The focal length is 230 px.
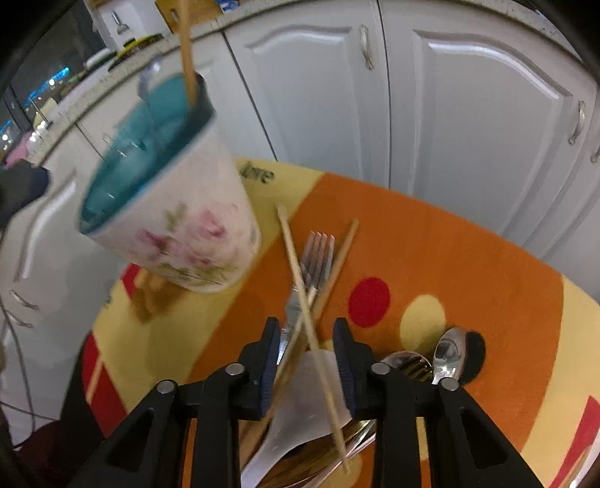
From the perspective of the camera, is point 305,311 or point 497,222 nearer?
point 305,311

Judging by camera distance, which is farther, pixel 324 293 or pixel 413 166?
pixel 413 166

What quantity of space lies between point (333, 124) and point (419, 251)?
1.772ft

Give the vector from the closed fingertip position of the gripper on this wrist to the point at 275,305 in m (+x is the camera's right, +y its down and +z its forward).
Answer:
(-0.020, -0.009, 0.034)

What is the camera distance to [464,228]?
0.503 ft

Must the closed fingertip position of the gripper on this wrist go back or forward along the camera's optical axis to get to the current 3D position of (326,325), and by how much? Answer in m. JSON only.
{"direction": "forward", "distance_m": 0.019}

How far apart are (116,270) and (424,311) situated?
0.687 meters

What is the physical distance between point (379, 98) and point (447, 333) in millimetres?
507

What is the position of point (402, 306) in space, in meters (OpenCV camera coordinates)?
(0.066, 0.026, 0.141)

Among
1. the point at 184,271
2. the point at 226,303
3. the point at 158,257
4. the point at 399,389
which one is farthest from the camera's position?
the point at 226,303

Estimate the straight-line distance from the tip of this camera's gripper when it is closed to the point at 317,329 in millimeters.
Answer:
21

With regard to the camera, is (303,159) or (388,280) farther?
(303,159)

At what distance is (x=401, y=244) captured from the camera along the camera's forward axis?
0.530ft

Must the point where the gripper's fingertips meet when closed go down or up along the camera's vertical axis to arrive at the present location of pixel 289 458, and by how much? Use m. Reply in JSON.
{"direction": "down", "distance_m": 0.084}

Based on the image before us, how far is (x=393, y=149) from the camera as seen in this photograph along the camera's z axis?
50.4 centimetres

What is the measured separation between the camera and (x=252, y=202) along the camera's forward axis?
0.222m

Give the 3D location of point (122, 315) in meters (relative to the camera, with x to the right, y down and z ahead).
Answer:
(-0.202, 0.055, 0.198)

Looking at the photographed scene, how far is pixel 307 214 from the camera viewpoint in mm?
196

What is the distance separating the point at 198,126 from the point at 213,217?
0.053 meters

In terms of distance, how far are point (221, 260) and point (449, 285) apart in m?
0.159

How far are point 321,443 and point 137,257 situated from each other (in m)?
0.156

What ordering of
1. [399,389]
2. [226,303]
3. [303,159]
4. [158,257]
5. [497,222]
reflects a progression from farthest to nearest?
[303,159]
[497,222]
[226,303]
[158,257]
[399,389]

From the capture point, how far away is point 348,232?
17.7 cm

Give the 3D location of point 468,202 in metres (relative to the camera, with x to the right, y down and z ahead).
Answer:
(0.433, -0.165, 0.472)

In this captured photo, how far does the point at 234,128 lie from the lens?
620mm

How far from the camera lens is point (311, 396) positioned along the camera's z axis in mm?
119

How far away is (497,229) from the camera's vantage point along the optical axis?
0.457 meters
